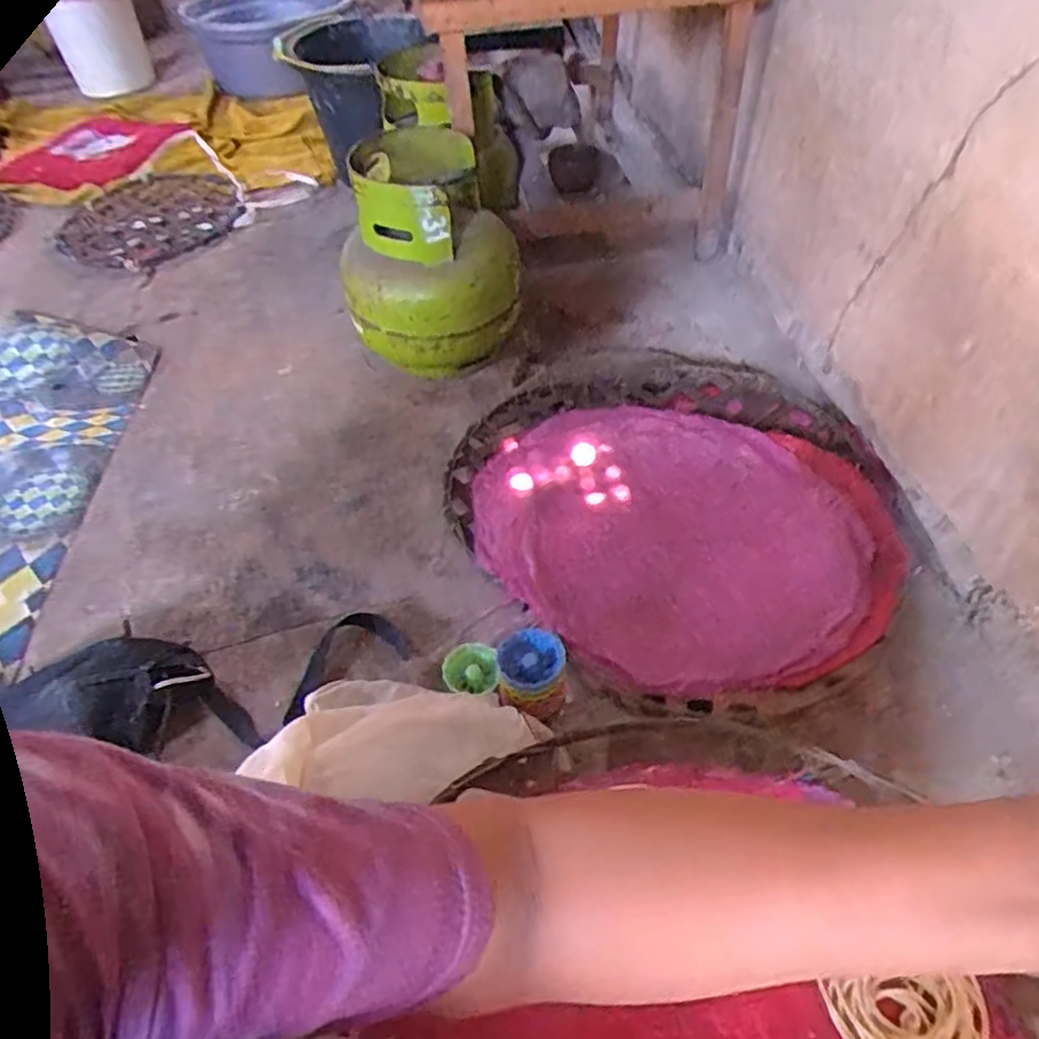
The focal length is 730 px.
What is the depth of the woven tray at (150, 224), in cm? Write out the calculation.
Opposite edges: (69, 258), (232, 183)
Physical size ~ 32.3 cm
Apparent size = sqrt((232 - 69)**2 + (258 - 183)**2) = 179 px
Distance = focal length * physical size / apparent size = 730 * 32.3 / 179 = 131.7 cm
